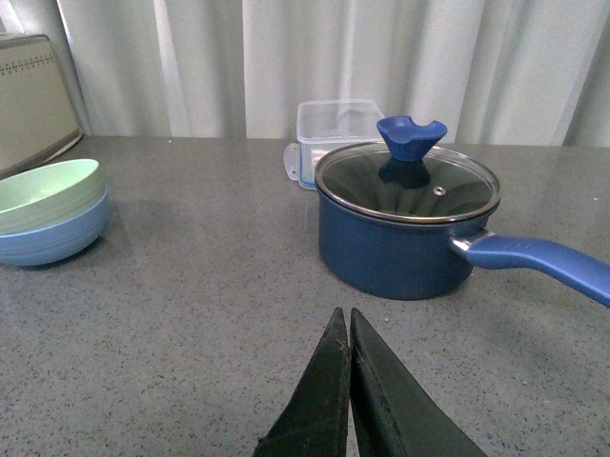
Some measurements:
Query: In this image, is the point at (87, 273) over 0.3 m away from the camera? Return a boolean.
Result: True
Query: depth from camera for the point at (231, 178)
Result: 0.570 m.
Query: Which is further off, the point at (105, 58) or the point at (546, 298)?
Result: The point at (105, 58).
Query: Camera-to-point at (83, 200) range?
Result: 0.365 m.
